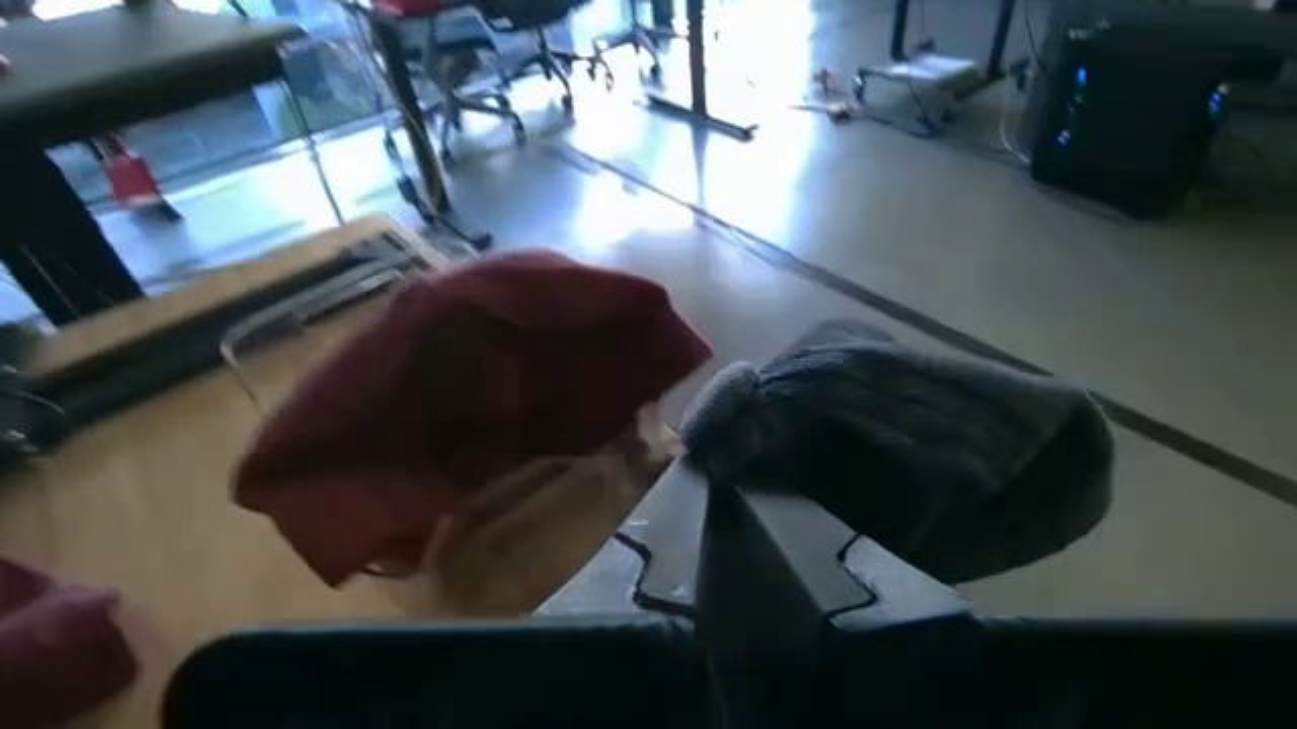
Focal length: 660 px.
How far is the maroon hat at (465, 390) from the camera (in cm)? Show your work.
Physical span ~ 17.5 cm
Edge pixels: (267, 515), (641, 280)
Span in the image = sqrt((641 - 267)**2 + (515 - 280)**2) = 442 px
Distance from the camera = focal length * physical span / span in the image = 660 * 17.5 / 442 = 26.1 cm
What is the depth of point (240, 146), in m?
3.148
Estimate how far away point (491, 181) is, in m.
2.835
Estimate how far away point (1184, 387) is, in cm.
151.9
